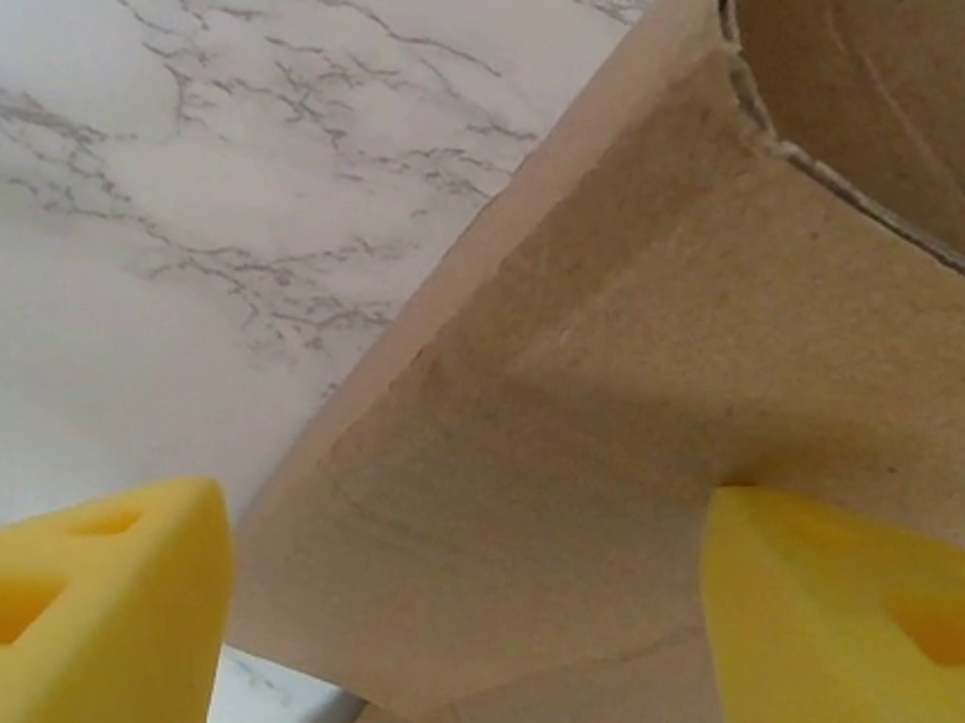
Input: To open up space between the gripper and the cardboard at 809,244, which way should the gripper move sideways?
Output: left
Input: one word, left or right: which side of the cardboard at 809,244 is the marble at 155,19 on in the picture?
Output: left
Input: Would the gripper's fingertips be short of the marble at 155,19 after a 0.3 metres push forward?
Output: no
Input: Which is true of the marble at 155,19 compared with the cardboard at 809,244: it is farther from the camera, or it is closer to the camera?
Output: farther
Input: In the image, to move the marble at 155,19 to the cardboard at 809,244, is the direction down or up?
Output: down
